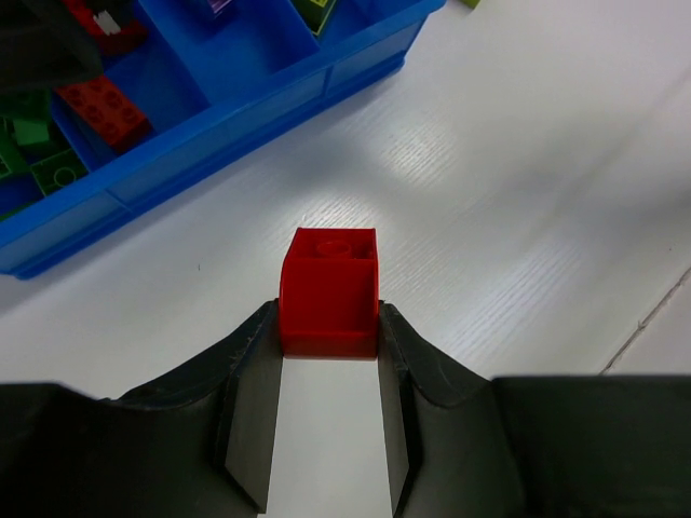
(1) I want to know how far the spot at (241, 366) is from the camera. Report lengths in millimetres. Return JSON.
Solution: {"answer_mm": 89}
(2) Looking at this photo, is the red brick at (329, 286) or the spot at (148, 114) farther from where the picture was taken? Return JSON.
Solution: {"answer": "spot at (148, 114)"}
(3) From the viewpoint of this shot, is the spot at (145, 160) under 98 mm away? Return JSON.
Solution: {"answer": false}
